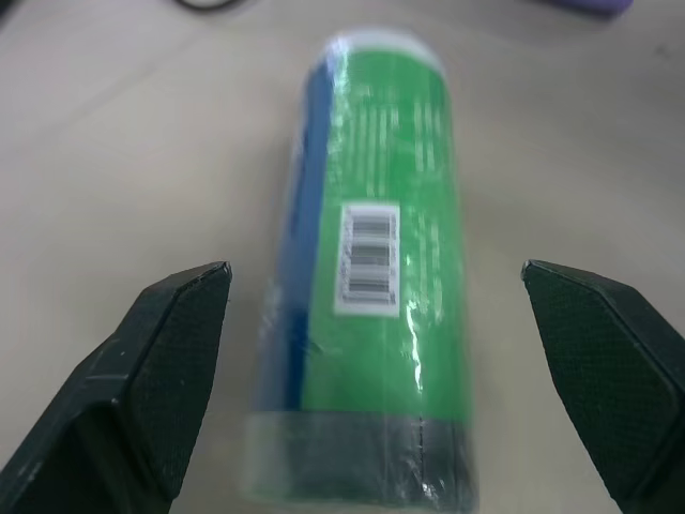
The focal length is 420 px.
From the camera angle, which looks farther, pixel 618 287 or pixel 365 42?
pixel 365 42

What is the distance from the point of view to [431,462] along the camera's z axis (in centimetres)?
8.1

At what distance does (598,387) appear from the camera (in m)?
0.073

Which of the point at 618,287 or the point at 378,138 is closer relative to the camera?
the point at 618,287

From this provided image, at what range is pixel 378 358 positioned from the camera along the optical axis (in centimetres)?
8.8

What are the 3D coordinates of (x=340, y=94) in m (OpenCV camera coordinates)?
(0.000, -0.049, 0.125)

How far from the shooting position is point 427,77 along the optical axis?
0.130m

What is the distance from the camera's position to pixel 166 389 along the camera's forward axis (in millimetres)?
66

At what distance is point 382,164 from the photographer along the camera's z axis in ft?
0.361

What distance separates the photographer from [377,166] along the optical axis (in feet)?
0.360

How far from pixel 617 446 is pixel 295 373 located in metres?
0.059

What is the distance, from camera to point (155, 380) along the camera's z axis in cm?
6.4

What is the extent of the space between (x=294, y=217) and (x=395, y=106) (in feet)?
0.143

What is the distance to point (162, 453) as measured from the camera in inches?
2.55

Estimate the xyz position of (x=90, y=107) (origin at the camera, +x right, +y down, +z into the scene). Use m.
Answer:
(-0.113, -0.068, 0.186)

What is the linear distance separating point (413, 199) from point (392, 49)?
0.057m

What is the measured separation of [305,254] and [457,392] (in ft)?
0.152

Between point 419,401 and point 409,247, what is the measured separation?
34mm

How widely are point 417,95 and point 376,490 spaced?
0.104m

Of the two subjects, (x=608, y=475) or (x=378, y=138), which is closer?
(x=608, y=475)

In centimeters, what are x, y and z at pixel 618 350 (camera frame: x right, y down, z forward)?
(4.5, 1.5, 6.7)
